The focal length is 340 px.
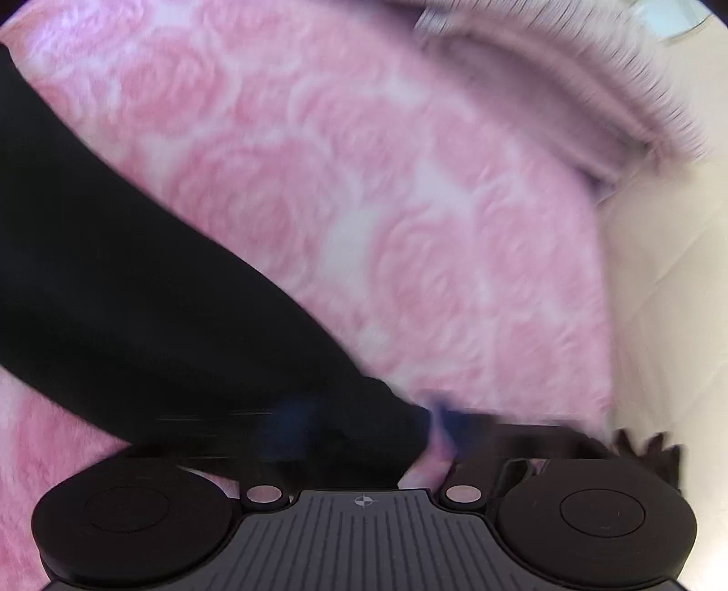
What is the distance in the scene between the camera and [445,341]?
0.276 m

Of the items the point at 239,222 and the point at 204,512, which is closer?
the point at 204,512

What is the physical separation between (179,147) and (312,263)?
0.447ft

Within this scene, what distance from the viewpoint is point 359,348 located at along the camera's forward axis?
0.240 meters

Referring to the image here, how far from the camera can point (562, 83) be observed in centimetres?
28.9

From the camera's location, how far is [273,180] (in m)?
0.231

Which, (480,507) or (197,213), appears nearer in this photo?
(480,507)

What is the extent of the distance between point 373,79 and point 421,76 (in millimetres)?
70

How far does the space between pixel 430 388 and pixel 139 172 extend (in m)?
0.273

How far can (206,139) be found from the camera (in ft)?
0.683

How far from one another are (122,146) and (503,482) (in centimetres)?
28.4

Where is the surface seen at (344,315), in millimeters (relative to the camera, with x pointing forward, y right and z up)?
(240, -16, 2)

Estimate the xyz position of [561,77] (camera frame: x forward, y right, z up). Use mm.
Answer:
(278, 231, 287)

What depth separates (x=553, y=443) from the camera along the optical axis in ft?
0.247

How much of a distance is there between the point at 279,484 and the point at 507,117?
1.590ft

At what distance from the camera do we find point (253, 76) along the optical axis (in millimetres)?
233

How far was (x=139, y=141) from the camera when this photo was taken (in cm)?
18.2

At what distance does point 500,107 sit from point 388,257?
0.979 feet

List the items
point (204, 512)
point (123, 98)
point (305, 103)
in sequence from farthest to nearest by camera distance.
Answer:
point (305, 103)
point (123, 98)
point (204, 512)

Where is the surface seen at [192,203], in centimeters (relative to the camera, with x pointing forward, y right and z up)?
(19.9, -11.8, 7.7)

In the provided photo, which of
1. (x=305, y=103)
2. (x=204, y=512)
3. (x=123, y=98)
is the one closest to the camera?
(x=204, y=512)

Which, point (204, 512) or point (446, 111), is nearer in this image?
point (204, 512)

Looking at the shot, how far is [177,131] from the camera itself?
0.647 feet
